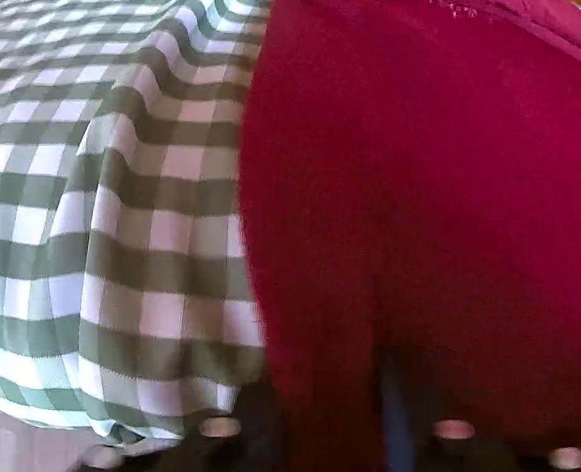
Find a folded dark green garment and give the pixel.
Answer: I can't tell, because I don't see any folded dark green garment.
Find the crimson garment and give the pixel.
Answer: (458, 188)
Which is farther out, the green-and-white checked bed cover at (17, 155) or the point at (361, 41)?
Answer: the point at (361, 41)
